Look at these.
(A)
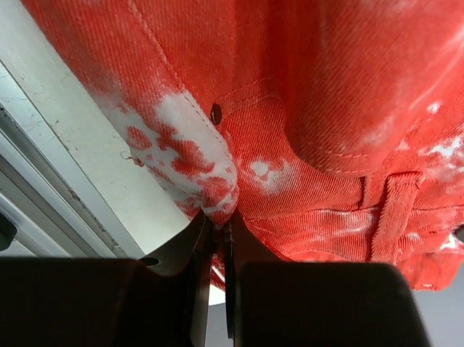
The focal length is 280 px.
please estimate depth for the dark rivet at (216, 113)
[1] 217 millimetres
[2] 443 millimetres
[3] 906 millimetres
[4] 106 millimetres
4
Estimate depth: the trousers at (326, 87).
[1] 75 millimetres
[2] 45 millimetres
1
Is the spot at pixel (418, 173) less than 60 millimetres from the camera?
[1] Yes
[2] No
2
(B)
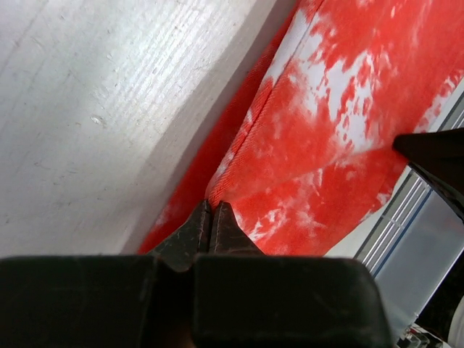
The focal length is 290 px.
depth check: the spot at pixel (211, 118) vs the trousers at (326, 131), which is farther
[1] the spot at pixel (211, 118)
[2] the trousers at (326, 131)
2
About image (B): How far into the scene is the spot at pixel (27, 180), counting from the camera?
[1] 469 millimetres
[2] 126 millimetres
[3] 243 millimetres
2
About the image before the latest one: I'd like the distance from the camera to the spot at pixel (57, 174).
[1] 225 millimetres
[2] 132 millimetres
2
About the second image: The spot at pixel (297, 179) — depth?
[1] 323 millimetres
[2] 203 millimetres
2
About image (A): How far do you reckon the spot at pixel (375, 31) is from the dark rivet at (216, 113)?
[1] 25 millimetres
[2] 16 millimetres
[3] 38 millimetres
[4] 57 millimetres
4
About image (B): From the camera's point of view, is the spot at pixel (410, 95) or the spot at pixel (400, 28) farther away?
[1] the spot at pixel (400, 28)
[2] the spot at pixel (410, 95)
2
